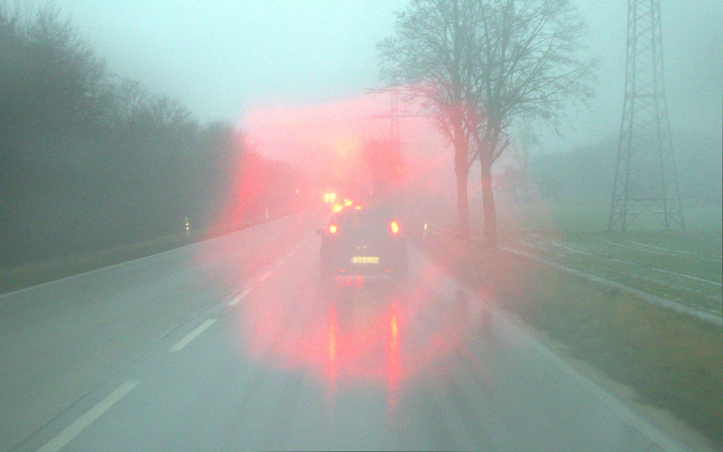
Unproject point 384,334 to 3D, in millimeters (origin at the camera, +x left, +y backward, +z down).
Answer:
(-447, -22966, 2002)

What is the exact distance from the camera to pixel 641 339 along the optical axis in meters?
14.3

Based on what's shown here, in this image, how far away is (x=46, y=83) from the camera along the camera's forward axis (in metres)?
44.6

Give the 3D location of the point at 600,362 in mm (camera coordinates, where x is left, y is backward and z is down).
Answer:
(-2455, -13156, 1423)

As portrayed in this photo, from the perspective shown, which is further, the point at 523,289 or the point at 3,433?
the point at 523,289

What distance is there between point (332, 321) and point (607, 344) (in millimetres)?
9397

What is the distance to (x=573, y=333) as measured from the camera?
51.4ft

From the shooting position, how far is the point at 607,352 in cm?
1363

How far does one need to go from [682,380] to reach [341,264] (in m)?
12.4

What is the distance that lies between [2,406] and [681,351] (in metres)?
6.79

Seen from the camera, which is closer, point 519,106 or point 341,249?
point 341,249

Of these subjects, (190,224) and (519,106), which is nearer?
(519,106)

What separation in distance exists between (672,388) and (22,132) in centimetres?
3143

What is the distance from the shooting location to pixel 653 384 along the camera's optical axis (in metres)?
11.2

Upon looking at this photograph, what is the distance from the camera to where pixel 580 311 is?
1718 centimetres

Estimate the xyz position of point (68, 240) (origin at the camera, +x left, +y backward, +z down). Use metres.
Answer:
(10.27, -45.63, 0.68)

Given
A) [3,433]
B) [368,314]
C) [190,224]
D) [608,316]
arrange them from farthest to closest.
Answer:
[190,224], [368,314], [608,316], [3,433]

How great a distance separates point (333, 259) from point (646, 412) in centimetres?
1334

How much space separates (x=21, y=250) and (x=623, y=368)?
30089mm

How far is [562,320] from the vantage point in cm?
1645

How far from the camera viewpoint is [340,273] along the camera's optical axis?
2298 centimetres

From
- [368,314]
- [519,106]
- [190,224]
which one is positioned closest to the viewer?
[368,314]

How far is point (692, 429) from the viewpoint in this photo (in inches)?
361
